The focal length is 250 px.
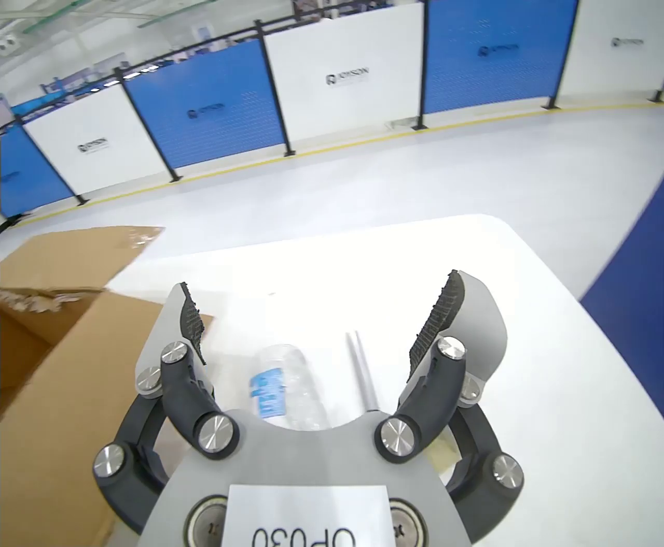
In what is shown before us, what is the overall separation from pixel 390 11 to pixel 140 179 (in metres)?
3.157

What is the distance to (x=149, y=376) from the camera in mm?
78

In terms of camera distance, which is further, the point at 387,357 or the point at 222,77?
the point at 222,77

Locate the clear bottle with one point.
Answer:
[284,383]

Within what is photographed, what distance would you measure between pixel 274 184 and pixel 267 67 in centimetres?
114.1

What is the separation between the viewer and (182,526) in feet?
0.153

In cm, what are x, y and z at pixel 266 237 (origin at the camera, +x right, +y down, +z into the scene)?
(-35.2, -18.9, 170.5)

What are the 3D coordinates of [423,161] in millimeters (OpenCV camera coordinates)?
(884, -877, 2056)

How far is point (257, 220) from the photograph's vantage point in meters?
1.883

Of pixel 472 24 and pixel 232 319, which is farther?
pixel 472 24

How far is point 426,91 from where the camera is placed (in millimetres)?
2396

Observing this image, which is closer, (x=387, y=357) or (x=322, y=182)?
(x=387, y=357)

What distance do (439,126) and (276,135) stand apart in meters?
1.751

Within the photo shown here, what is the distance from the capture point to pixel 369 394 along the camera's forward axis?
28.3 cm

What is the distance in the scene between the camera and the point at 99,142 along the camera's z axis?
8.729ft

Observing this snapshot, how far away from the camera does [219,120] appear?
8.532 ft

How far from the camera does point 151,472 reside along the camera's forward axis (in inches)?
2.55

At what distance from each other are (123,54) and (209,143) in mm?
1417
